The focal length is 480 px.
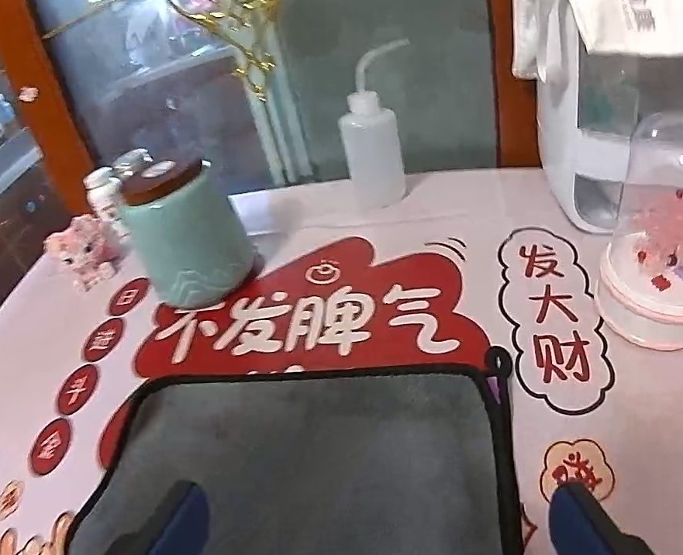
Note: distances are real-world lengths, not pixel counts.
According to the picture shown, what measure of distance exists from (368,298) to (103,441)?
10.59 inches

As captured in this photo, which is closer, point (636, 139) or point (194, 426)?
point (636, 139)

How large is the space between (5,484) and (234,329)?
0.924 ft

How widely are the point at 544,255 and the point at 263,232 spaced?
1.033 ft

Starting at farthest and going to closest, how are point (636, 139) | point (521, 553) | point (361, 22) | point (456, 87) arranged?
1. point (456, 87)
2. point (361, 22)
3. point (636, 139)
4. point (521, 553)

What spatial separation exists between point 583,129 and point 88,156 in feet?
2.227

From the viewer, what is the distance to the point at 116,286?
1.790 feet

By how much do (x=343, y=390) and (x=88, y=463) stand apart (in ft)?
0.758

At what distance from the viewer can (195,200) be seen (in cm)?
41.2

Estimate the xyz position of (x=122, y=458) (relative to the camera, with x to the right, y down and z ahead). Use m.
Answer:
(-0.174, 0.134, 0.322)

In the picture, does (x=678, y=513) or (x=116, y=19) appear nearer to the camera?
(x=678, y=513)

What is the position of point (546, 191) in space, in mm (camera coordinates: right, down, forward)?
(234, -107, 509)

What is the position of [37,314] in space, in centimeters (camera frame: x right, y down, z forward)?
(-41.8, 3.3, 55.4)

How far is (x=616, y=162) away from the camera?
35.8 cm

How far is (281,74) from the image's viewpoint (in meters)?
0.578

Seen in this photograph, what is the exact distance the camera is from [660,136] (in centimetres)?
26.1

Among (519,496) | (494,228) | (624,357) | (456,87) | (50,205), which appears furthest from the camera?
(50,205)

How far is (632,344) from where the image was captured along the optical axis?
1.049 ft

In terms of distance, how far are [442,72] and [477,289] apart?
1.012 feet

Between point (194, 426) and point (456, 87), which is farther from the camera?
point (456, 87)

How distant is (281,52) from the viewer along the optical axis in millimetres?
558

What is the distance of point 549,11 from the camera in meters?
0.314

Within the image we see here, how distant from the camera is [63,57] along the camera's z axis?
0.571 m
